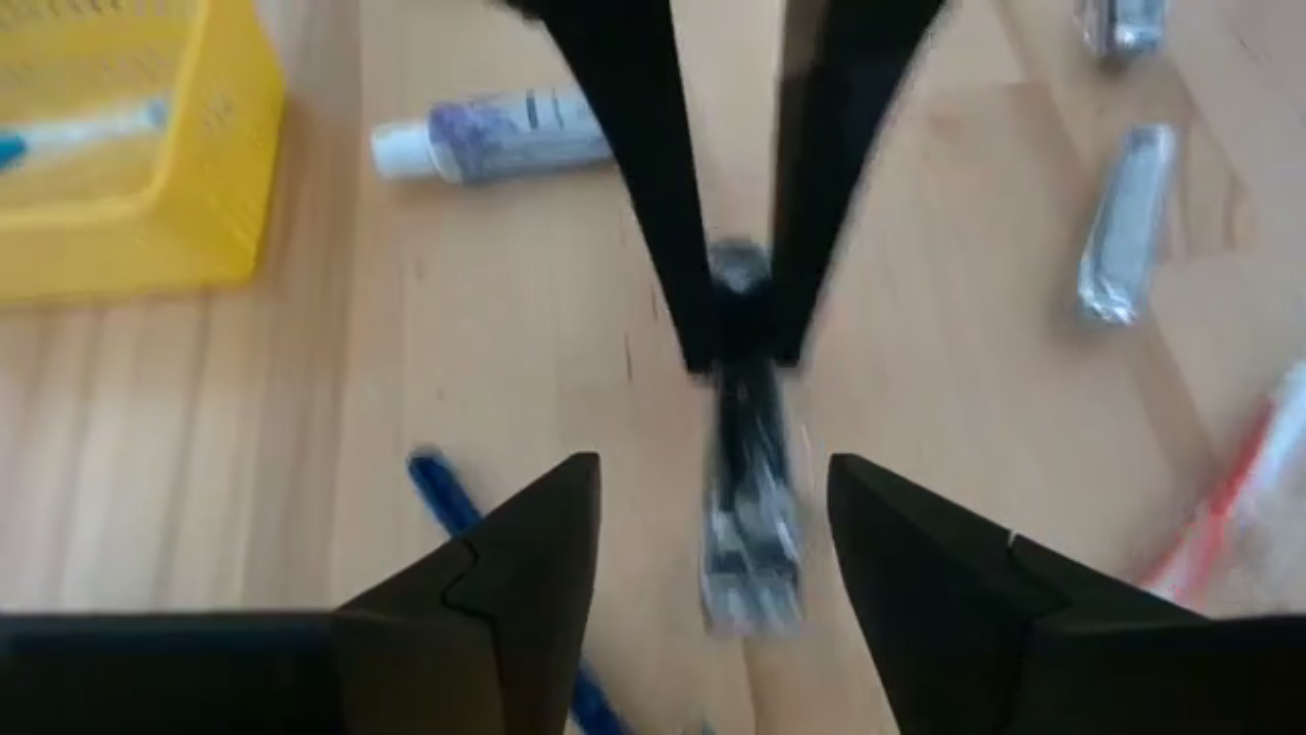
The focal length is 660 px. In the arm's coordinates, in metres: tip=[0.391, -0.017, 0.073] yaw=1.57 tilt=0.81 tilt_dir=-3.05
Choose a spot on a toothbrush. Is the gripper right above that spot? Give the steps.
Toothbrush: at (62, 135)
Where the gripper would land: (719, 489)
Gap right in the image ≈ -0.210 m
Gap up in the image ≈ 0.132 m
Image right, in the arm's axes = (cos(yaw), sin(yaw)) = (cos(1.57), sin(1.57)) = (0.001, 1.000)
Image up, in the arm's axes = (-sin(yaw), cos(yaw)) = (-1.000, 0.001)
Move = gap right × image right + gap up × image up = -0.210 × (0.001, 1.000) + 0.132 × (-1.000, 0.001) = (-0.132, -0.210) m
New position = tip + move = (0.391, -0.017) + (-0.132, -0.210) = (0.259, -0.227) m
Distance to move = √((-0.132)² + (-0.210)²) = 0.248 m
Lined up (within 0.02 m)? 0.248 ≥ 0.02, so no
